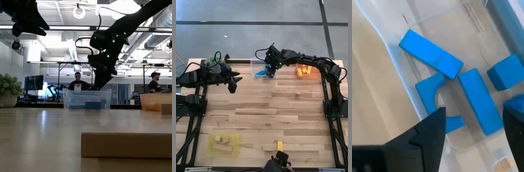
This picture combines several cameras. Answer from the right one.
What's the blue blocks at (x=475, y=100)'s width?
0.025 m
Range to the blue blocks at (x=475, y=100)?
0.178 m
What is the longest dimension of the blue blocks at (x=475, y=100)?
0.077 m
